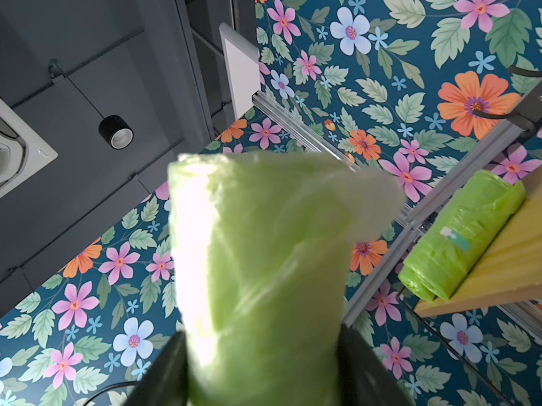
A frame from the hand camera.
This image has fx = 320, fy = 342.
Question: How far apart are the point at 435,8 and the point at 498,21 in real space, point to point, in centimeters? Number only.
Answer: 8.0

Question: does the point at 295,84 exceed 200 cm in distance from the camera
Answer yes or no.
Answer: no

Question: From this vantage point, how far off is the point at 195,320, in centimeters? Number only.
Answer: 8.0

